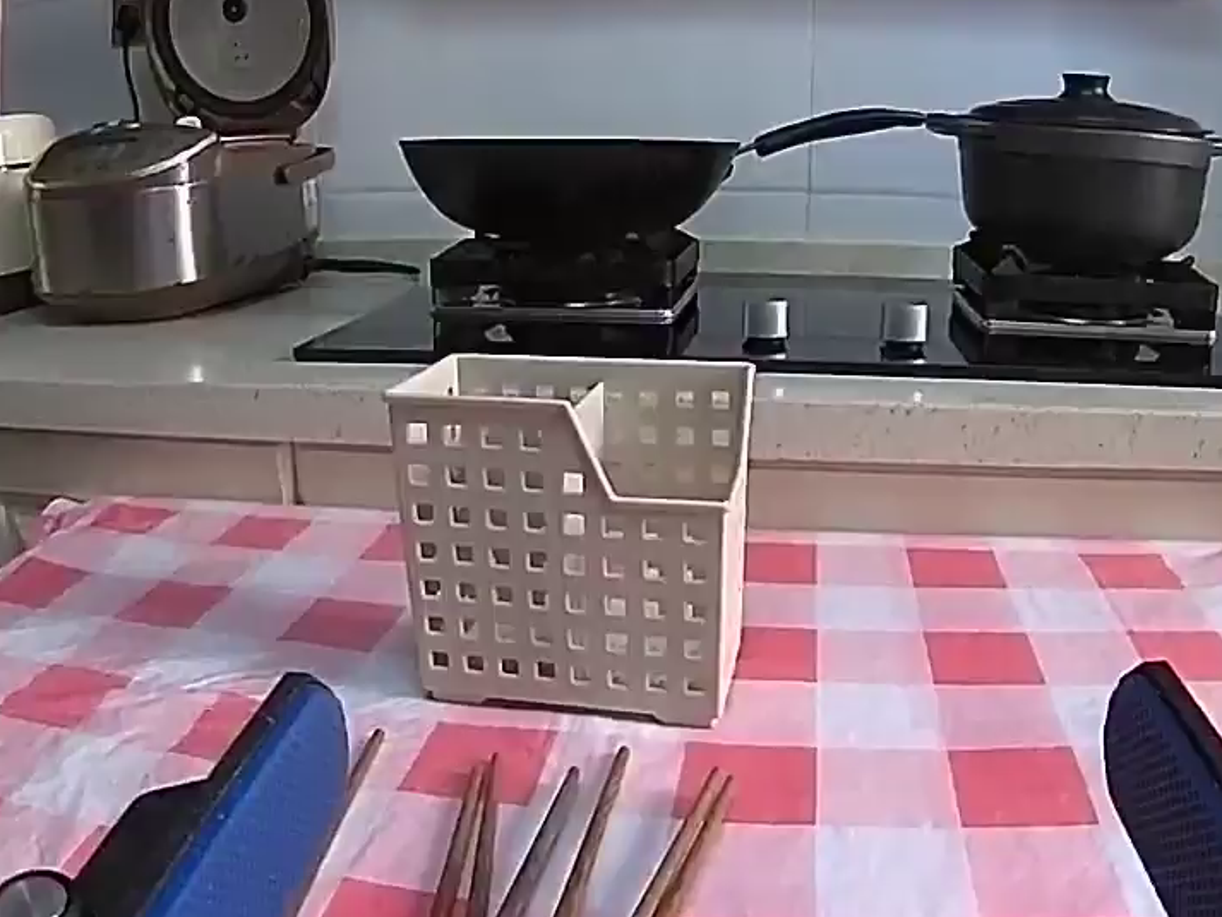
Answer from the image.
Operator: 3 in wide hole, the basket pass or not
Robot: no
